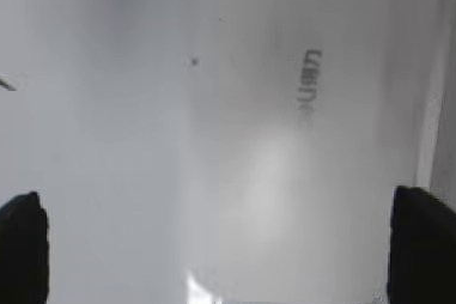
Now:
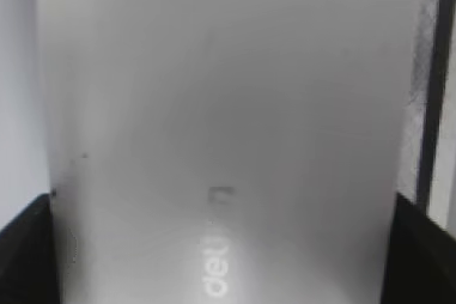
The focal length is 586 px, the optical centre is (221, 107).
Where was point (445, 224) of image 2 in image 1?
[439, 121]
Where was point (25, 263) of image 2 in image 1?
on the gripper
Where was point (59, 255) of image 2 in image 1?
on the gripper
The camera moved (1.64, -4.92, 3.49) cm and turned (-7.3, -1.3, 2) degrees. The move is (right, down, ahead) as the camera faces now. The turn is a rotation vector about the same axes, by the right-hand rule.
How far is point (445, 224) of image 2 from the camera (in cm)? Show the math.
In image 1: (439, 121)
Lens distortion: small
With the camera's turn undone = (439, 121) rotated by (7.3, 1.3, -2) degrees = (455, 38)
Disparity in y = 38 - 224 = -186 px
Pixels from centre = 38 - 107 = -69 px
Depth = (focal length * move down - pixels from centre * move ahead) / disparity = (586 * (-4.92) - (-69) * 3.49) / (-186) = (-2883.12 - (-240.81)) / (-186) = -2642.31 / (-186) = 14.2 cm
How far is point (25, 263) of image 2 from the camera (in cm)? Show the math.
In image 1: it moves with the camera, so can't triangulate
Depth by eye ≈ 9.0 cm
